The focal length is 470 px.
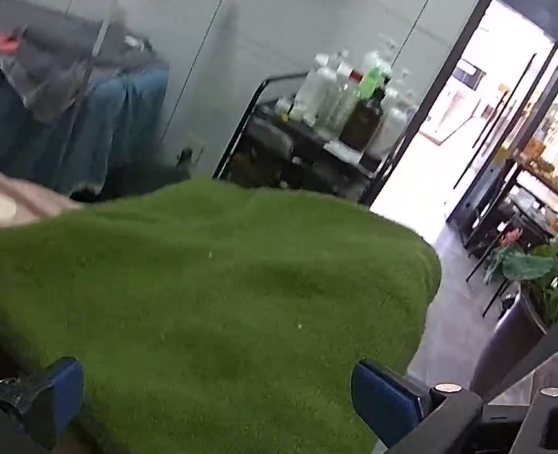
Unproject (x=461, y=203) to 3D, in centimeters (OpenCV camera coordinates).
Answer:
(160.3, -21.5, 402.5)

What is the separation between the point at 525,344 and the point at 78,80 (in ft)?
6.33

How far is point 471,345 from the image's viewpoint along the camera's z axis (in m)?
2.55

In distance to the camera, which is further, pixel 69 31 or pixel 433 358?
pixel 433 358

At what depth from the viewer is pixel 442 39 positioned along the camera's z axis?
1.29 m

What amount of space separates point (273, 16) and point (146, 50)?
405mm

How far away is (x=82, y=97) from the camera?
3.346ft

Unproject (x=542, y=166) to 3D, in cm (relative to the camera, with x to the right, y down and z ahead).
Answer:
(228.6, -52.4, 370.2)

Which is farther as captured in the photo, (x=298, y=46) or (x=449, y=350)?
(x=449, y=350)

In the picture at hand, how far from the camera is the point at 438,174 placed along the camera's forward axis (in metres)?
4.10

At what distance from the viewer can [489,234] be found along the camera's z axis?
3.75 meters

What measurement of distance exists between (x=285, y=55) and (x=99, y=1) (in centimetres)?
71.0

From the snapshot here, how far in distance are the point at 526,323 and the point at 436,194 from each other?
93.43 inches

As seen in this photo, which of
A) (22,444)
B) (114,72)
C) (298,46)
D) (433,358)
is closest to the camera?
(22,444)

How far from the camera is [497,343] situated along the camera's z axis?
6.572ft

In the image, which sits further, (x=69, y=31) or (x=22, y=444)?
(x=69, y=31)

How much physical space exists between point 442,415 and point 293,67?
4.778 ft

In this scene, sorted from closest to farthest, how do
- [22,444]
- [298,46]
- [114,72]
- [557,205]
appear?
[22,444] < [114,72] < [298,46] < [557,205]

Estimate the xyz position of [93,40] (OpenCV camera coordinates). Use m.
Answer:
(-0.449, -0.472, 1.080)

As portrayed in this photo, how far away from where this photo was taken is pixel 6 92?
92.8 centimetres

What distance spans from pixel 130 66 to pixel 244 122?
0.37 metres

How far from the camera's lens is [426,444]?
7.2cm

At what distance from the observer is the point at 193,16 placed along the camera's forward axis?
1.46 meters
